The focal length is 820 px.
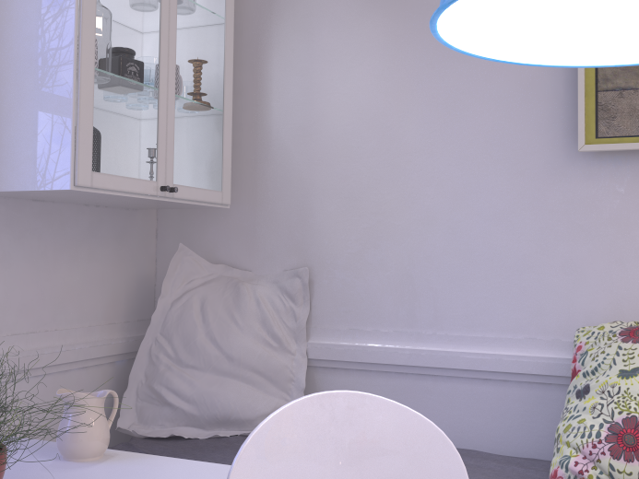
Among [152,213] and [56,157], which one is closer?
[56,157]

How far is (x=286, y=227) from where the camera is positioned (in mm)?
2890

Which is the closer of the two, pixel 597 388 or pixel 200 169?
pixel 597 388

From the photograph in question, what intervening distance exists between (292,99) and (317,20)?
0.29 metres

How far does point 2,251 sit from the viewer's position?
239cm

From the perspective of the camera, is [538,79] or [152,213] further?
[152,213]

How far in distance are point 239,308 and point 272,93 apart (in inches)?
30.6

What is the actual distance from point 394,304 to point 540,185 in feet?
2.00

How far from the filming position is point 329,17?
9.33 ft

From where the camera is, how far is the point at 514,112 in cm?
258

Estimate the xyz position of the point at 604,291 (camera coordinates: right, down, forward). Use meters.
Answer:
(0.85, 0.16, 2.47)

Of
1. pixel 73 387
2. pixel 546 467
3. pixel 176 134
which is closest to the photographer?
pixel 546 467

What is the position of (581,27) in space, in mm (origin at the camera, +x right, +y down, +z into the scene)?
(454, -369, 1413)

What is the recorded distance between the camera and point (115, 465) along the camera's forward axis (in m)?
1.76

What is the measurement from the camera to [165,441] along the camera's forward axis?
8.53 ft

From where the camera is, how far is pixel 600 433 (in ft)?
6.64

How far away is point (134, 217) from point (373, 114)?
0.95m

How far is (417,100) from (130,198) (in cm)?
100

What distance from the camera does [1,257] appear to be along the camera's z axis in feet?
7.83

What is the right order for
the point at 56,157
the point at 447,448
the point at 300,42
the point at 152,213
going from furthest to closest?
the point at 152,213 → the point at 300,42 → the point at 56,157 → the point at 447,448

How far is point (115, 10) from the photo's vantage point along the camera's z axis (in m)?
2.23

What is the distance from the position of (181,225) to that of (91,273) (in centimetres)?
43

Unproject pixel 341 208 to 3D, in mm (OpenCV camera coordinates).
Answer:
(76, -107, 2808)
